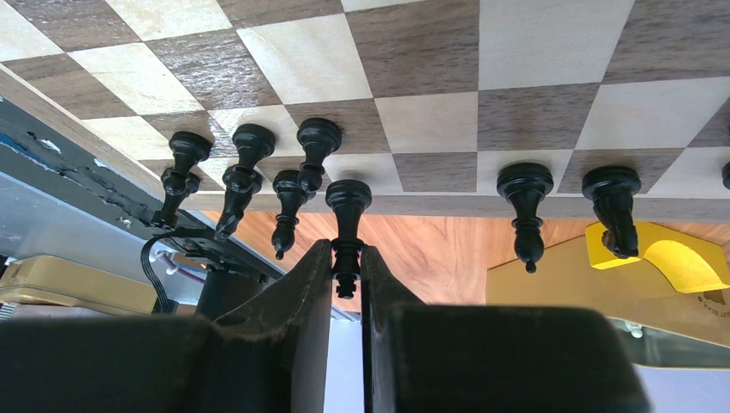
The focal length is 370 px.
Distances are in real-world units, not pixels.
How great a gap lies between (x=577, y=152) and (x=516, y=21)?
0.192ft

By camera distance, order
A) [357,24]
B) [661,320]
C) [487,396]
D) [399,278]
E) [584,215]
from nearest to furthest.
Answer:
[487,396] < [357,24] < [584,215] < [661,320] < [399,278]

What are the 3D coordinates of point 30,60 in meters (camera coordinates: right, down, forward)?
(-0.108, -0.047, 0.120)

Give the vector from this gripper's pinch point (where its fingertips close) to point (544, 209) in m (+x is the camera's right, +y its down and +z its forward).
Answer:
(0.085, -0.016, 0.010)

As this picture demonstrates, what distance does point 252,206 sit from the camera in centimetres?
20.4

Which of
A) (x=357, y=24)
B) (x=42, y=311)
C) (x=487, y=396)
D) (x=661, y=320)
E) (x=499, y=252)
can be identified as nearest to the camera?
(x=487, y=396)

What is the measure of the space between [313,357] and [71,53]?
0.118 metres

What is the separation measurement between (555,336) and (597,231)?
21.5cm

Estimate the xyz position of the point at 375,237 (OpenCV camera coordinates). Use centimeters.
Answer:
(1.1, 2.5, 28.7)

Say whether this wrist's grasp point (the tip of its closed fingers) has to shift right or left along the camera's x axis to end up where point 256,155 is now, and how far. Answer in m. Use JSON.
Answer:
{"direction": "left", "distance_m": 0.032}

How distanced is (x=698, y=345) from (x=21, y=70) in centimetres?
48.0

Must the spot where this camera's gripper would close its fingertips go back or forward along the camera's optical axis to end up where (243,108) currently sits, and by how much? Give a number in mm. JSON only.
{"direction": "back", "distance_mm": 23}

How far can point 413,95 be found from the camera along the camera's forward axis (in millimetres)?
109

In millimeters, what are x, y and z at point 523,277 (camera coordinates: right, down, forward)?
(119, 53, 269)

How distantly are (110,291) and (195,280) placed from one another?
0.208 meters

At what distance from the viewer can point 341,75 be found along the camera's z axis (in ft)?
0.349

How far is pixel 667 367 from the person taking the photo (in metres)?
0.330

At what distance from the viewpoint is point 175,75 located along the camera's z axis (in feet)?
0.382

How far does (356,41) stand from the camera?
95mm

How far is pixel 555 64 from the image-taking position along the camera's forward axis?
9.2cm

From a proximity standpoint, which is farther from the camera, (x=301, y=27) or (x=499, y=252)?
(x=499, y=252)

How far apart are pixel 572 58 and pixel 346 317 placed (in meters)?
0.629

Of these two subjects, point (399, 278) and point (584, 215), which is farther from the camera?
point (399, 278)

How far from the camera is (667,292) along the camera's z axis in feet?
0.734

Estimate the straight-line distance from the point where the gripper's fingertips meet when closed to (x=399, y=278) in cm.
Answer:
24.2

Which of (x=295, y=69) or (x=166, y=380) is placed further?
(x=295, y=69)

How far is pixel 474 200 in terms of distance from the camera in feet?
0.528
